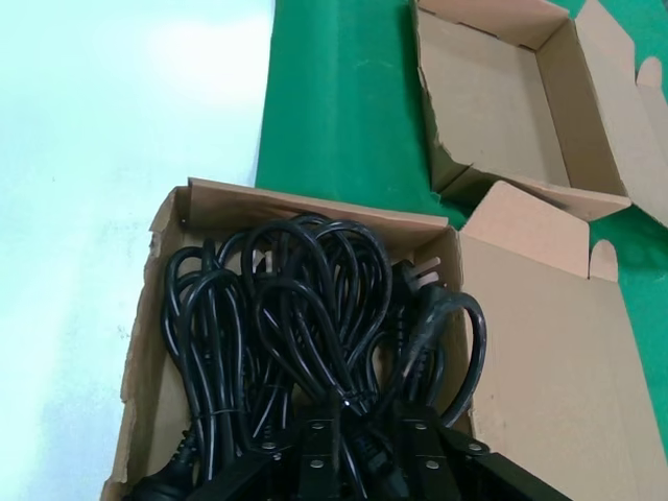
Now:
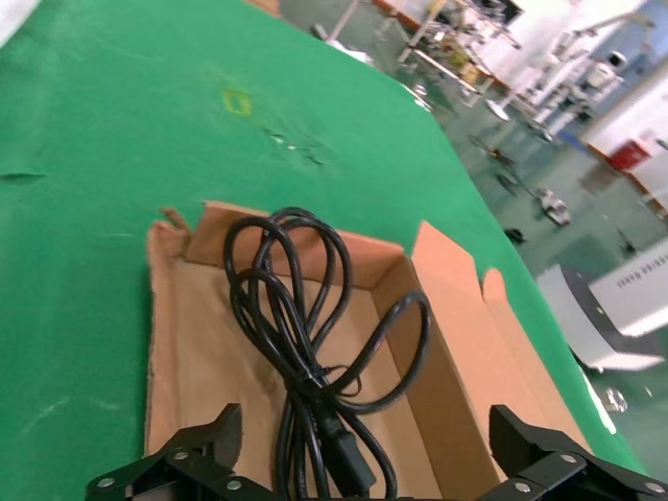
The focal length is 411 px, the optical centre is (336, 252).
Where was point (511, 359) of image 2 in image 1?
[649, 124]
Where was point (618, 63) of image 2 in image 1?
out of view
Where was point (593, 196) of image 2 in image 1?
out of view
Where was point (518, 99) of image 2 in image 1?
out of view
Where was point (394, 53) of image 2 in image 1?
out of view
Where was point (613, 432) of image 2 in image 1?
out of view
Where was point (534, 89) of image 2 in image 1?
out of view
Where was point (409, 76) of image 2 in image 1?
out of view
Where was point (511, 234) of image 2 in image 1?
out of view
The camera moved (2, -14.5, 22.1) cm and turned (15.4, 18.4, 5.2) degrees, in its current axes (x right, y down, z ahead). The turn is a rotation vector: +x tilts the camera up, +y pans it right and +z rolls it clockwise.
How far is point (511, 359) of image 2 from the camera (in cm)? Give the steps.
Same point in image 1: (649, 124)
Lens distortion: small
With the camera's turn undone = (649, 124) rotated by (-15.4, -18.4, -5.2) degrees = (462, 232)
Disparity in y = 232 - 359 = -127 px
Pixels from centre = 232 - 252 = -20 px
Depth = (focal length * move down - pixels from centre * move ahead) / disparity = (411 * (-14.5) - (-20) * 22.1) / (-127) = (-5959.5 - (-442)) / (-127) = -5517.5 / (-127) = 43.4 cm
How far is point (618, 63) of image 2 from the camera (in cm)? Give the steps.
Same point in image 1: out of view, so can't triangulate
Depth ~ 476.0 cm
